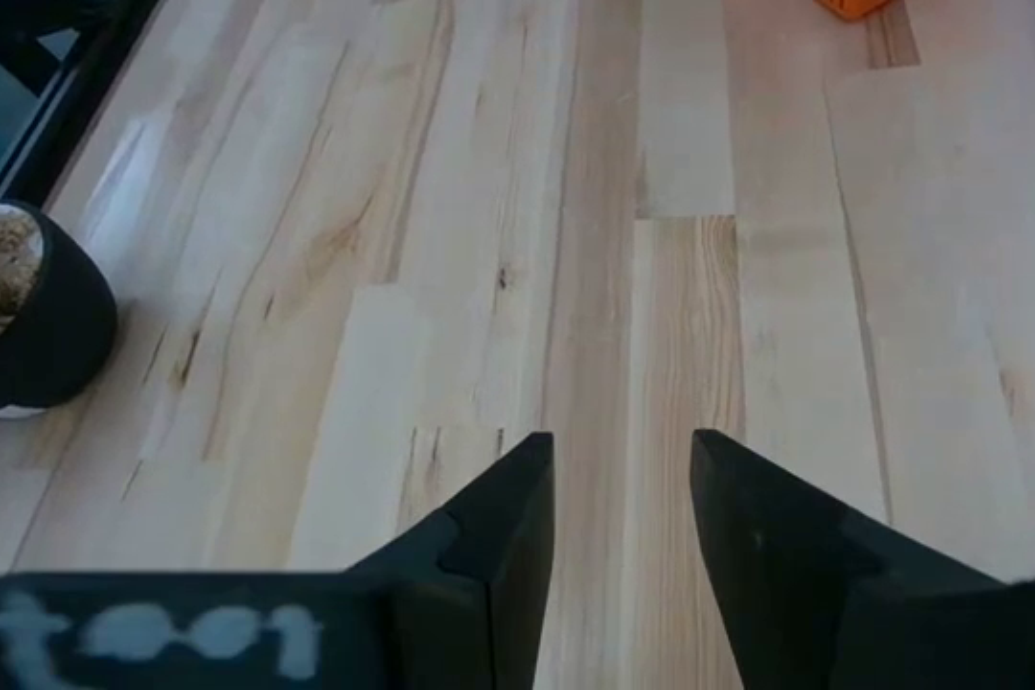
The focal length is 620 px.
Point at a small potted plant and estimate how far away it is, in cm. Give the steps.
Pixel: (33, 294)
Endpoints: (35, 209), (35, 413)
Apparent size = 413 − 209 = 204 px
True size ≈ 9.1 cm
Depth = focal length × true size / apparent size = 620 × 9.1 / 204 = 27.7 cm
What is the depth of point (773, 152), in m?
0.280
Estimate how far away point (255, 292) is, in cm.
30.5
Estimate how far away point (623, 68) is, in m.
0.324
